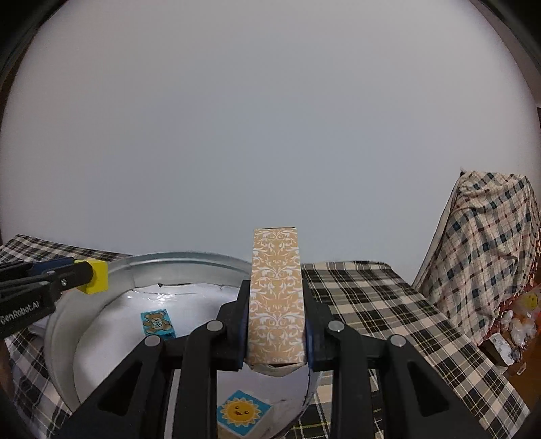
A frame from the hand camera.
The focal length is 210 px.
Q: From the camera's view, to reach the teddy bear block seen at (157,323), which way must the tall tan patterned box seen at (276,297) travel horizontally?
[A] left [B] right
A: A
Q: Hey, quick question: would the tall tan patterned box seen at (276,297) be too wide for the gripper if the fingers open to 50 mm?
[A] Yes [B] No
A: B
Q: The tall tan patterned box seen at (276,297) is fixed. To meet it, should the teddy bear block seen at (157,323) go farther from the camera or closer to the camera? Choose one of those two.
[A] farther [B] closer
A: B
